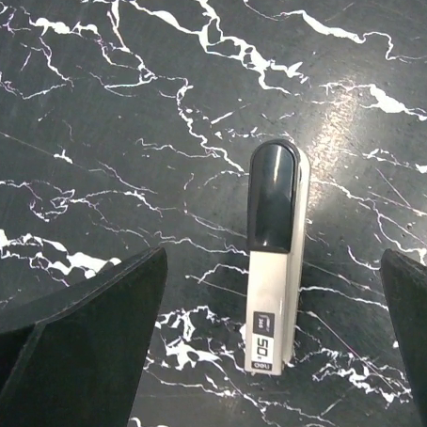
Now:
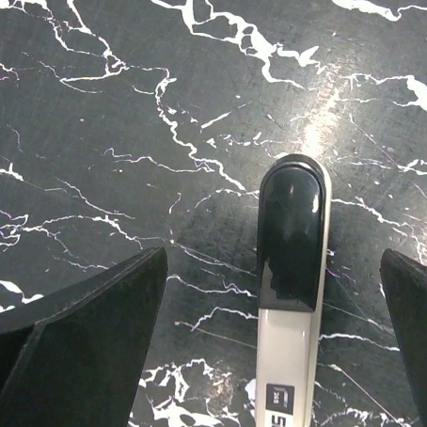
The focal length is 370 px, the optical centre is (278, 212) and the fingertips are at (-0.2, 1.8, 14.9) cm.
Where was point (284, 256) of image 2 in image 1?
[267, 209]
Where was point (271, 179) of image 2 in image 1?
[258, 153]
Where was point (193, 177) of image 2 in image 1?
[203, 161]
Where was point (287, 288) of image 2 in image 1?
[269, 234]
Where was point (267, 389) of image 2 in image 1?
[254, 316]
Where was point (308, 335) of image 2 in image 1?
[285, 272]
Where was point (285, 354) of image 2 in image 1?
[268, 287]
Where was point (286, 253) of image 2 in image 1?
[268, 207]
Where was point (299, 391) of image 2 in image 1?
[278, 319]
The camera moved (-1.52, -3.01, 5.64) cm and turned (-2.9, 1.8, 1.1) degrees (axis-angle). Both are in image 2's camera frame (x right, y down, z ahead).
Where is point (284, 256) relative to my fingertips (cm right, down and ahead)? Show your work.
In image 1: (267, 209)
Lens distortion: small
With the camera's turn undone = (267, 209) rotated by (2.9, -1.8, -1.1) degrees = (255, 191)
Parallax in y = 191 - 256 = -65 px
Pixels from centre = 191 - 212 = -21 px
Depth = (focal length * move down - pixels from centre * move ahead) / parallax = (370 * (-3.01) - (-21) * 5.64) / (-65) = (-1113.7 - (-118.44)) / (-65) = -995.26 / (-65) = 15.3 cm
Right of the camera = (x - centre x) * depth / focal length = (284 - 278) * 15.3 / 370 = 0.2 cm
Down from the camera = (y - centre y) * depth / focal length = (256 - 212) * 15.3 / 370 = 1.8 cm
Offset = (right, down, depth) - fingertips = (0.2, 1.8, 15.3) - (-0.2, 1.8, 14.9) = (0.4, 0.0, 0.4) cm
Is that point where the fingertips would close? yes
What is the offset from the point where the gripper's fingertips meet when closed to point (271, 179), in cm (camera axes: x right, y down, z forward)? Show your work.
In image 1: (258, 153)
Lens distortion: small
With the camera's turn undone = (258, 153) rotated by (2.9, -1.8, -1.1) degrees = (245, 134)
Parallax in y = 134 - 179 = -45 px
Pixels from centre = 134 - 212 = -78 px
Depth = (focal length * move down - pixels from centre * move ahead) / parallax = (370 * (-3.01) - (-78) * 5.64) / (-45) = (-1113.7 - (-439.92)) / (-45) = -673.78 / (-45) = 15.0 cm
Right of the camera = (x - centre x) * depth / focal length = (271 - 278) * 15.0 / 370 = -0.3 cm
Down from the camera = (y - centre y) * depth / focal length = (179 - 212) * 15.0 / 370 = -1.3 cm
Offset = (right, down, depth) - fingertips = (-0.3, -1.3, 15.0) - (-0.2, 1.8, 14.9) = (-0.1, -3.1, 0.1) cm
Is that point where the fingertips would close? no
